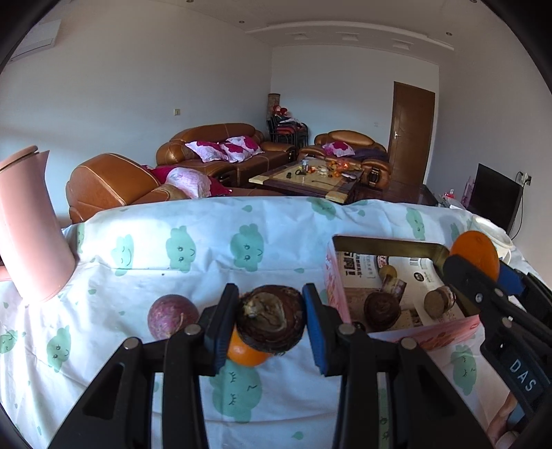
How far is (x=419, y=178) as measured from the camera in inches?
135.61

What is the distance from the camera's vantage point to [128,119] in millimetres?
1677

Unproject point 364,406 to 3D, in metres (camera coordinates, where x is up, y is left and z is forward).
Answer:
(-0.047, -0.026, 0.039)

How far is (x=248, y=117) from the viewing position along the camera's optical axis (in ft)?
11.65

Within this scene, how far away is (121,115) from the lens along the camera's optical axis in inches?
62.07

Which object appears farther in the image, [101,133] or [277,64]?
[277,64]

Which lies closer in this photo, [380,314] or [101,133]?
[380,314]

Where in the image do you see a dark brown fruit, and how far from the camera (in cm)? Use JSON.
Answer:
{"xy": [270, 319], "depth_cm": 9.7}

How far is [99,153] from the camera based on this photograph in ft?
5.01

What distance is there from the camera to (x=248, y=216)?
0.933ft

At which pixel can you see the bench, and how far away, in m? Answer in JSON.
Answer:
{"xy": [207, 249], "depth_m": 0.272}

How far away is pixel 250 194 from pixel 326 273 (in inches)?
52.94

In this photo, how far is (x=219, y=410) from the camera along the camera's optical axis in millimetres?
119

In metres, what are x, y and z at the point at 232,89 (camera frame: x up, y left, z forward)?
(2.491, 0.636, 2.917)

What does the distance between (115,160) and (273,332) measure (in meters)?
1.33

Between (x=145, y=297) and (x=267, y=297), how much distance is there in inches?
7.45

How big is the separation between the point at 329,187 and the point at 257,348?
1.63m

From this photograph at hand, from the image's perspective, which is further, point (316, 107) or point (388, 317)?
point (316, 107)

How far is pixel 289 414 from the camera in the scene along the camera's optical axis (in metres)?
0.12
